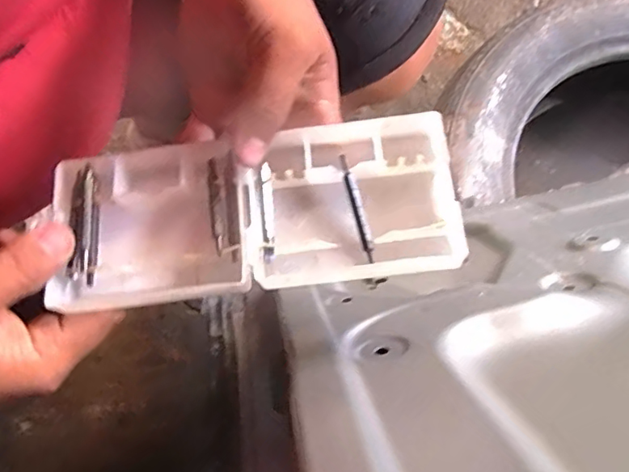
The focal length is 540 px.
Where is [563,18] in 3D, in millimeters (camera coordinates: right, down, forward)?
(304, -266, 665)

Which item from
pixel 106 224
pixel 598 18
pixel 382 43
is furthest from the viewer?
pixel 598 18

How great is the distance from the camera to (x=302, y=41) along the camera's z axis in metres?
0.28

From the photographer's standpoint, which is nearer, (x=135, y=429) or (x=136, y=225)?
(x=136, y=225)

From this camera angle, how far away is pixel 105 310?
301 millimetres

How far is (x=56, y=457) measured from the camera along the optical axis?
0.71 metres

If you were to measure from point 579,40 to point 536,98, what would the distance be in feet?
0.30

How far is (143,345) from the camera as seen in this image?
0.75 metres

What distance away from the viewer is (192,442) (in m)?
0.69

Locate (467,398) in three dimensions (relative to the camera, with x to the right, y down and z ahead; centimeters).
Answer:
(7.0, 7.4, 24.9)

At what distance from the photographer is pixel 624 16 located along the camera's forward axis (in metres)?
0.67

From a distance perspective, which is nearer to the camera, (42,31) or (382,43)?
(42,31)

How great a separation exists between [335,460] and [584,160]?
0.70 meters

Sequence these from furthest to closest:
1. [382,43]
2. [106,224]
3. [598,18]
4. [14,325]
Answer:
1. [598,18]
2. [382,43]
3. [106,224]
4. [14,325]

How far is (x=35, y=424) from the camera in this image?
72.1 centimetres

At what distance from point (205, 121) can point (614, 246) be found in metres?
0.32

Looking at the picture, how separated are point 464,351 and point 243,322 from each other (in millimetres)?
238

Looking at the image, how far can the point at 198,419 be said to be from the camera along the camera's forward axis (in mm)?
702

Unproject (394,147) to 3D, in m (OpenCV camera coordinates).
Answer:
(0.047, -0.052, 0.320)

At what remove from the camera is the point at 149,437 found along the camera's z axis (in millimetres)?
703

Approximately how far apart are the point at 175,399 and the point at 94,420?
0.11 metres

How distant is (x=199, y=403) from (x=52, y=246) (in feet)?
1.57
